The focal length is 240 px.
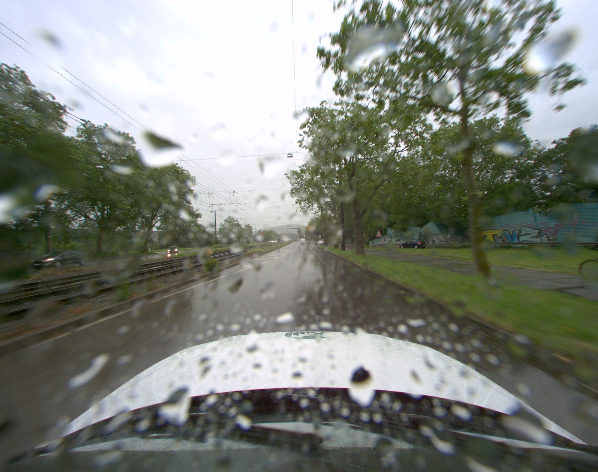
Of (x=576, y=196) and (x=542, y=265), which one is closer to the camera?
(x=542, y=265)

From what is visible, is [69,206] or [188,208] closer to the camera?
[69,206]

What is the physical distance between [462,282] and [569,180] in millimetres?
30304

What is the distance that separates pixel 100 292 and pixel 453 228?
39.7 meters

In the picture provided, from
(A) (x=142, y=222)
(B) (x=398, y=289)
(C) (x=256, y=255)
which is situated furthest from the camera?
(A) (x=142, y=222)

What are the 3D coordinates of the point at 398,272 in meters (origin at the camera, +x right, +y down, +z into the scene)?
(3.67, 1.34, 8.94)

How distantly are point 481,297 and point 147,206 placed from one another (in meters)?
37.2

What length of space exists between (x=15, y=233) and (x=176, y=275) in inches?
967

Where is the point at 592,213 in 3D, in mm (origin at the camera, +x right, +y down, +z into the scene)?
(28828, -2205, 23774)

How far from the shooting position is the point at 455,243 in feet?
113

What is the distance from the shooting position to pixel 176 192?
144 ft

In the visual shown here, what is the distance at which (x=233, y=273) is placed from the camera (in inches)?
432

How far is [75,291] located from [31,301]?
55.0 inches

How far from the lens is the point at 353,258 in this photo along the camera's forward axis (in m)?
16.2

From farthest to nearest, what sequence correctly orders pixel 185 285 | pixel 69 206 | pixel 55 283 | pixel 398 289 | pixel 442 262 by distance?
pixel 69 206
pixel 442 262
pixel 55 283
pixel 185 285
pixel 398 289

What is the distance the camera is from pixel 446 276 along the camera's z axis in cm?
856

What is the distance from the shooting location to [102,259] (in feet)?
97.6

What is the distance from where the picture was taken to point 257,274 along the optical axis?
10.8 metres

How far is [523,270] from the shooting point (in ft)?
33.3

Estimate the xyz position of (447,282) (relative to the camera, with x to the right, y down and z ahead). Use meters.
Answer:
(4.21, 1.28, 6.84)

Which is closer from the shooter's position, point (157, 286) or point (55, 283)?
point (157, 286)

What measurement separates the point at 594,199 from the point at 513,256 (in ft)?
58.4

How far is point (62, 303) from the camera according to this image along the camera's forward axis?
6325 mm
